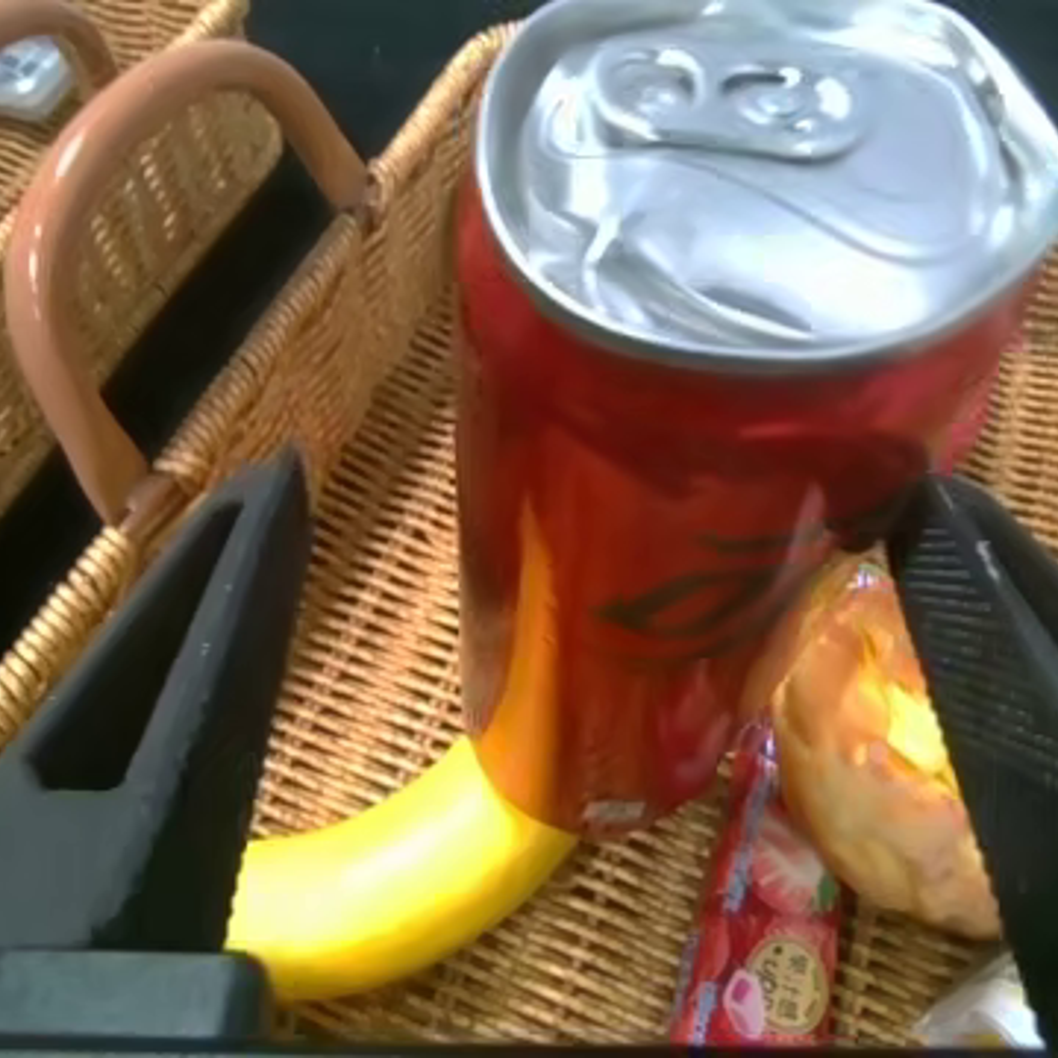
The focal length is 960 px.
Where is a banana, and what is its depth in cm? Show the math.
Pixel: (368, 894)
Edges: (361, 811), (434, 959)
Apparent size = sqrt((434 - 361)^2 + (959 - 811)^2) = 165 px
Physical size: about 3.4 cm
Distance from the camera = focal length * physical size / apparent size = 960 * 3.4 / 165 = 19.8 cm
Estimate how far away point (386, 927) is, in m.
0.20
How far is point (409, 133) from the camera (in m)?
0.28
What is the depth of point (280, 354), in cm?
24.0
